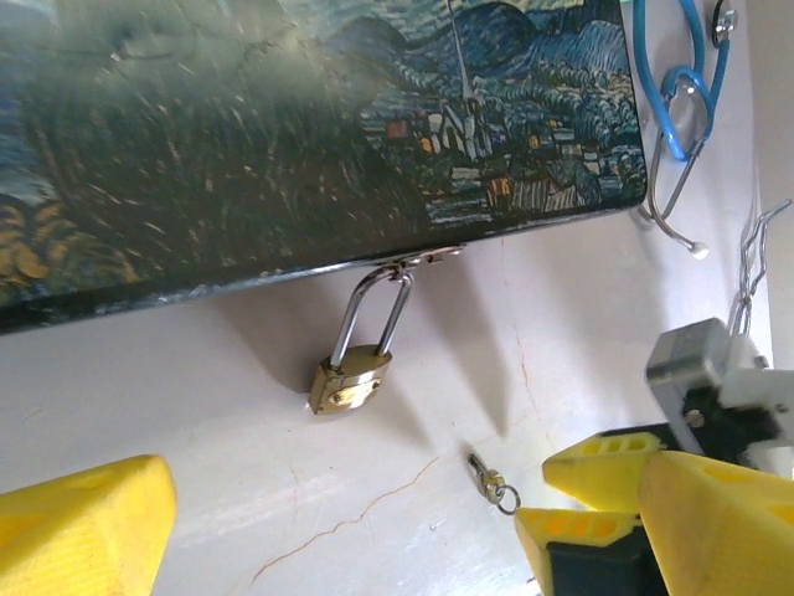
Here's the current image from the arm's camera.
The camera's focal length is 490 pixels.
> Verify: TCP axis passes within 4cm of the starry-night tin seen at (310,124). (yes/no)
No
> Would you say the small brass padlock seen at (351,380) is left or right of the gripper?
left
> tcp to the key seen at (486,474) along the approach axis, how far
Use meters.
0.122
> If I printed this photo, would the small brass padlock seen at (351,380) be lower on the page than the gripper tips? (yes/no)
No
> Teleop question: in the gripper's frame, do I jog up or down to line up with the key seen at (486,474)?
down
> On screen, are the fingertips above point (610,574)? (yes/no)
Yes
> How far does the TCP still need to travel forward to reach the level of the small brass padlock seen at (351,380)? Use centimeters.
8.4
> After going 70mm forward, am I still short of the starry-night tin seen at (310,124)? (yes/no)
No
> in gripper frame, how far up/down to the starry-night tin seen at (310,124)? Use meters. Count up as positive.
0.059
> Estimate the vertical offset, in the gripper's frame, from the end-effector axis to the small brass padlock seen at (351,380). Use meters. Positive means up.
-0.037
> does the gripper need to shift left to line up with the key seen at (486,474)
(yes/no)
No
